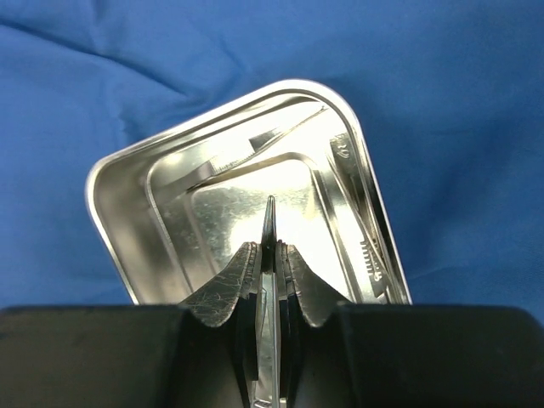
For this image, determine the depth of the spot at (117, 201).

Around 20.5 cm.

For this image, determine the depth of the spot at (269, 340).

Around 16.7 cm.

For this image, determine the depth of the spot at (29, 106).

Around 24.1 cm.

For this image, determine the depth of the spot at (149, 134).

Around 21.3 cm.

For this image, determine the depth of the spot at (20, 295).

Around 31.5 cm.

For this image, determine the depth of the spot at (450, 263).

Around 17.8 cm.

